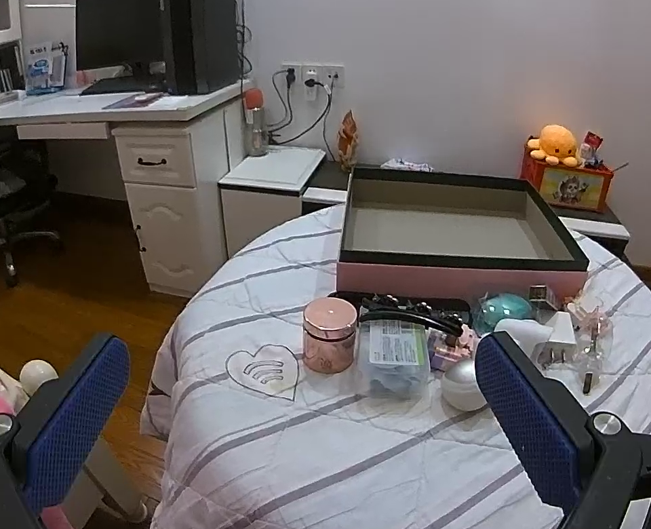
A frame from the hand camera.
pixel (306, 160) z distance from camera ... 61.9 inches.
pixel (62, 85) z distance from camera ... 66.8 inches.
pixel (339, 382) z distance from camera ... 13.7 inches.
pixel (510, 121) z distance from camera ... 57.0 inches.
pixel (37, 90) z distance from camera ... 67.4 inches.
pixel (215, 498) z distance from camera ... 10.8 inches.
